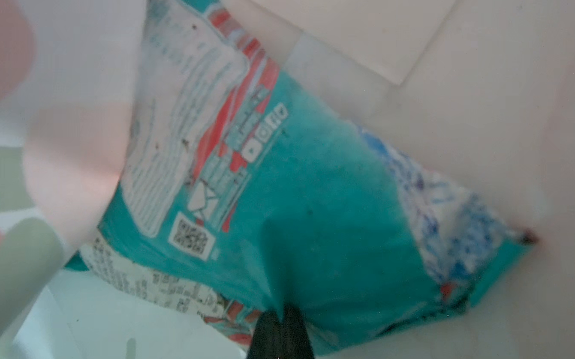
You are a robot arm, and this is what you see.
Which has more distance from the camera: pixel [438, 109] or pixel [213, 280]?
Pixel [213, 280]
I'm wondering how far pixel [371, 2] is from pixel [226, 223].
84 millimeters
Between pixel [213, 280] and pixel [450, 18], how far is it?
106 millimeters
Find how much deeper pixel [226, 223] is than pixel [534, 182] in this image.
29 millimeters
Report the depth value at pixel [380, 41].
92 millimeters
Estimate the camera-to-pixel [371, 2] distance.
93 millimeters
